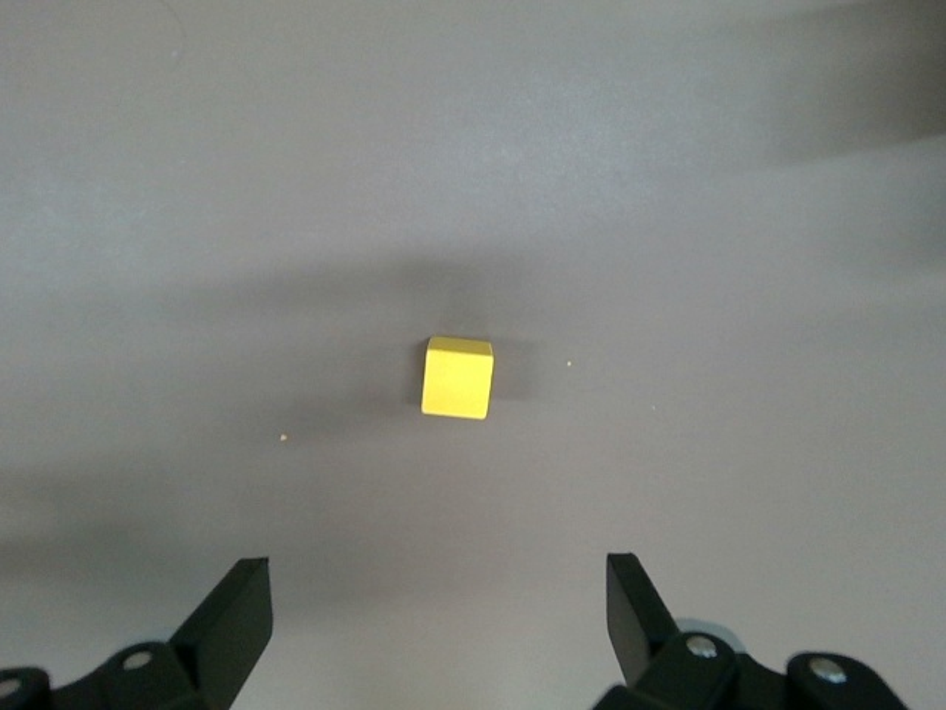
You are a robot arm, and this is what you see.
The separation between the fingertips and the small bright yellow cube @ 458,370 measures 26.1 cm.
